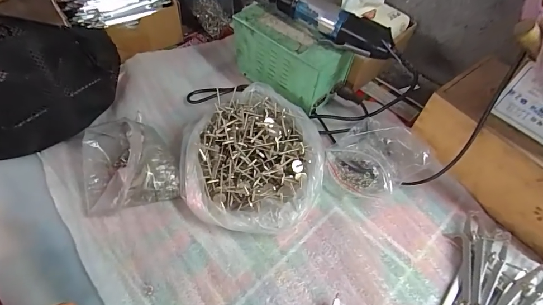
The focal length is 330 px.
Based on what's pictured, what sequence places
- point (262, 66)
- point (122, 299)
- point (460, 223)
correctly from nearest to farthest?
point (122, 299) < point (460, 223) < point (262, 66)

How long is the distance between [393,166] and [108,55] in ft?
1.341

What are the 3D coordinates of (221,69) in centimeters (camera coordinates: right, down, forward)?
(-8.1, -13.5, 53.5)

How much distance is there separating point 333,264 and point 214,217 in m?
0.140

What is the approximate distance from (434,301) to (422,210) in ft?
0.343

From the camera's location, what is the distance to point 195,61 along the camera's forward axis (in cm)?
53.6

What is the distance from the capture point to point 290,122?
17.48 inches

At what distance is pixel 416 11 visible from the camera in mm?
518

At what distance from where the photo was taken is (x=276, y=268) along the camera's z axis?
35.1 cm

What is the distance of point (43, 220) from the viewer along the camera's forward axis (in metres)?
0.365

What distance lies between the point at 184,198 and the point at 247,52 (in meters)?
0.232

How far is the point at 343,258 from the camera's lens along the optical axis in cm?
36.4

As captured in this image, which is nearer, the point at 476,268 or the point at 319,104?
the point at 476,268

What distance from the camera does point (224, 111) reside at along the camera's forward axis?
0.435 m

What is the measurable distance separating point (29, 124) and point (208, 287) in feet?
0.935

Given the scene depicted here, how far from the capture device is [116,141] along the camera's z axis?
411mm

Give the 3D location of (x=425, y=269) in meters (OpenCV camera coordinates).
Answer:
(0.171, 0.129, 0.364)

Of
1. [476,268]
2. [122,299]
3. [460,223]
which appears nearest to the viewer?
[122,299]

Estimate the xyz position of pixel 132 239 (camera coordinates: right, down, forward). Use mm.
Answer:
(-152, 95, 359)

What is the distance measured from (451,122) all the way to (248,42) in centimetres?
28.3

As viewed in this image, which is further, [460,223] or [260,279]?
[460,223]

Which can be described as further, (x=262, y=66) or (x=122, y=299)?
(x=262, y=66)

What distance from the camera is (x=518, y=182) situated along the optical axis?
0.358 meters
